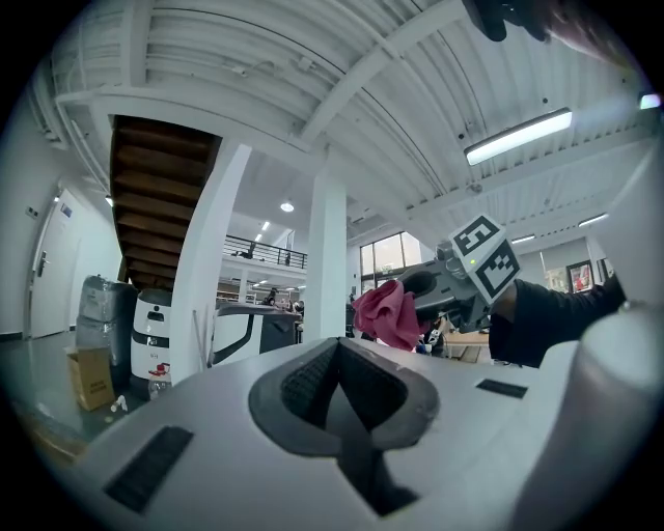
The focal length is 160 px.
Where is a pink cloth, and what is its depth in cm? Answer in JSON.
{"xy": [386, 314], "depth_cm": 18.6}
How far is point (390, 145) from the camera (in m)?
1.39
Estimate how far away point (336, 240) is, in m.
1.23
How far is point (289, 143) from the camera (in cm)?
117.7
